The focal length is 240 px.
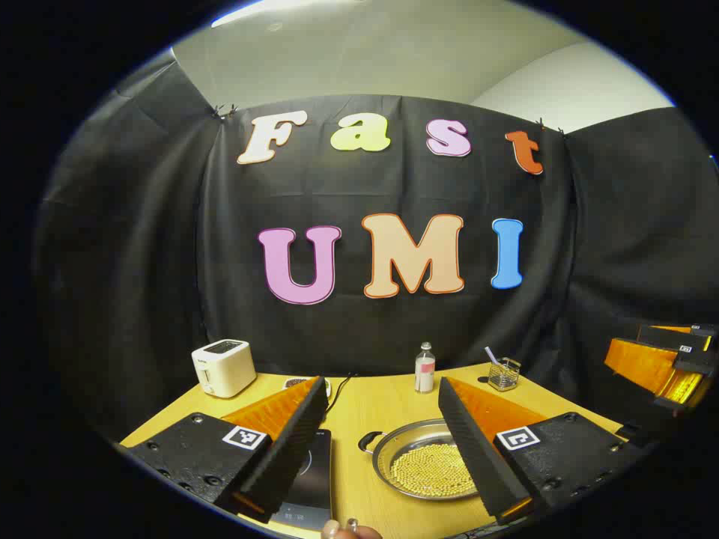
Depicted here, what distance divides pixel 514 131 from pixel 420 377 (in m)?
1.23

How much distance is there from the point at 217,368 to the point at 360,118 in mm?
1123

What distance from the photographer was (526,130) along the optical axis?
0.74 metres

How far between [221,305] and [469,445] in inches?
37.95

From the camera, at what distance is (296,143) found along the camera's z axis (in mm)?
824

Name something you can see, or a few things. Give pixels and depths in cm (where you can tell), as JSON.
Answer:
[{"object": "black induction cooktop", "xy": [313, 479]}, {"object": "white toaster", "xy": [223, 367], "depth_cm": 56.3}, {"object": "small dish", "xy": [293, 382]}, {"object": "wooden table", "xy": [384, 408], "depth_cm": 56.3}, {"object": "shallow steel pot", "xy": [386, 458]}, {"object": "small bottle", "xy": [425, 367], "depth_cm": 62.2}]

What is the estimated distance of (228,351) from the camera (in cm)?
61.8

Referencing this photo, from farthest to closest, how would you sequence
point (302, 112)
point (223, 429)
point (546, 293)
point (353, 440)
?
1. point (302, 112)
2. point (546, 293)
3. point (353, 440)
4. point (223, 429)

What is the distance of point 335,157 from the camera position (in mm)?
809

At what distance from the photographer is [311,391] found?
12.6 cm

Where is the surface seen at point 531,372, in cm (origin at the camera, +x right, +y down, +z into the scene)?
(73.3, 51.1, 75.1)

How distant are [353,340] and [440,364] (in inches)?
13.62

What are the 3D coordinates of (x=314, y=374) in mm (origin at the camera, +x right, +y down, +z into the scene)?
(-179, 443, 810)

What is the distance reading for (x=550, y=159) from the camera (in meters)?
0.70

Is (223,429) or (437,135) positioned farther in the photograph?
(437,135)

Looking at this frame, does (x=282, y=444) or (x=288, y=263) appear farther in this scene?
(x=288, y=263)

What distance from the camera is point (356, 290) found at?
2.596 ft

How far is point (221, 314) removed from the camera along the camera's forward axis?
824mm
